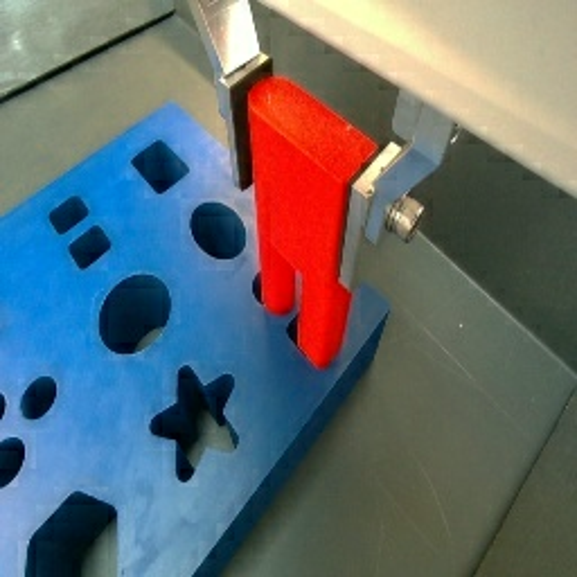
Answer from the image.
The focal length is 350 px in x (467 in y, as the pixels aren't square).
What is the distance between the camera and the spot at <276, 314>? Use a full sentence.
Seen from the camera, the spot at <276, 314> lies at a depth of 0.206 m.
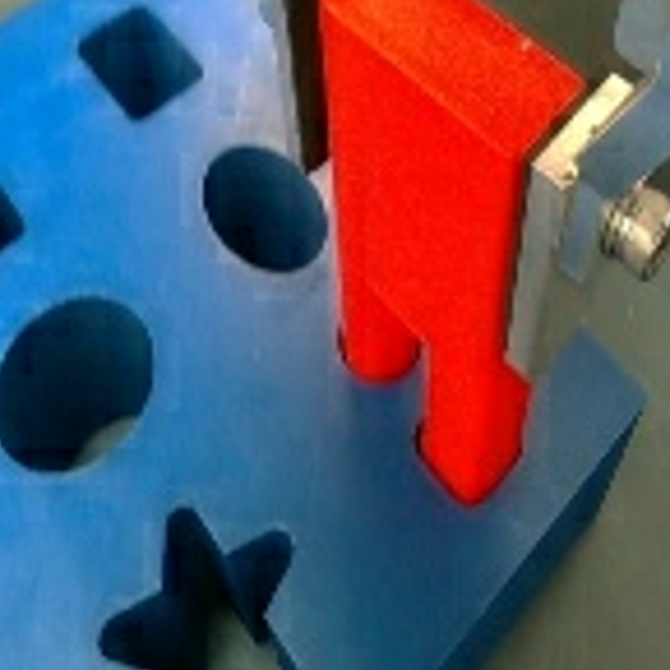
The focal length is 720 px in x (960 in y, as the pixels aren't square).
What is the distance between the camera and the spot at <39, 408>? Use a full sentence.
Seen from the camera, the spot at <39, 408> lies at a depth of 0.227 m.
